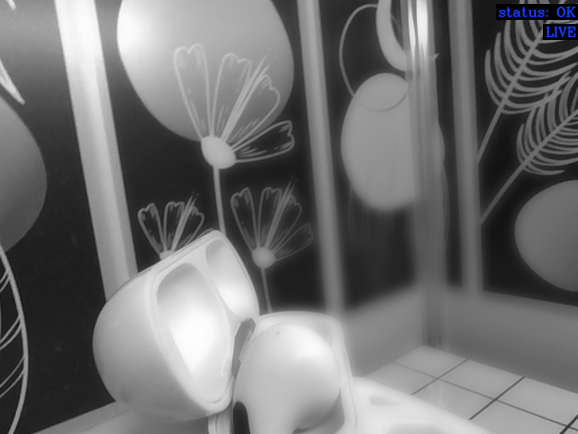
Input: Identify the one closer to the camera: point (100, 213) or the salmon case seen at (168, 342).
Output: The salmon case seen at (168, 342)
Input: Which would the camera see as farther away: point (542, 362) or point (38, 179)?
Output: Point (542, 362)
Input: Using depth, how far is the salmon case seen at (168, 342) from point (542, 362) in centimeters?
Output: About 87.5 centimeters
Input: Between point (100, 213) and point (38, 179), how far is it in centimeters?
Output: About 7.6 centimeters
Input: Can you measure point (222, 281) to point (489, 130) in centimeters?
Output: About 79.7 centimeters
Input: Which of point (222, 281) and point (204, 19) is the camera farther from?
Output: Point (204, 19)
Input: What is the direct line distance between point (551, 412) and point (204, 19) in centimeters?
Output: About 72.6 centimeters
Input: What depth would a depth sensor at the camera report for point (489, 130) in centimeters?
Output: About 78.7 centimeters
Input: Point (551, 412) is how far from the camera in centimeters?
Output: About 61.7 centimeters
